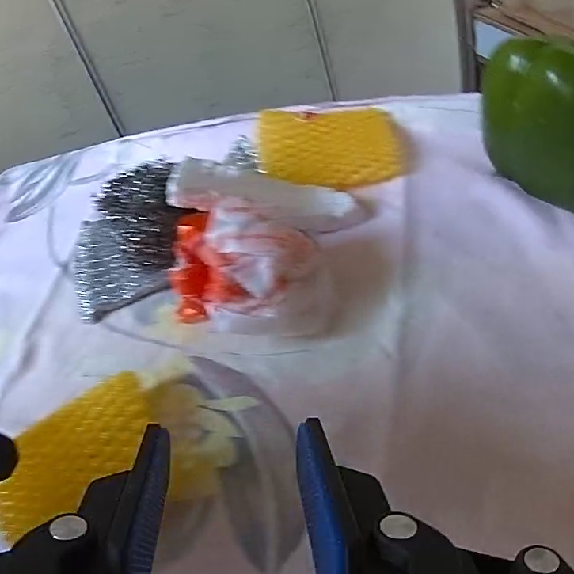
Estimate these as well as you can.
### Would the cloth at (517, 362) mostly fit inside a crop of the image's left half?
no

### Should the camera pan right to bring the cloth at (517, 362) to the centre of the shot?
yes

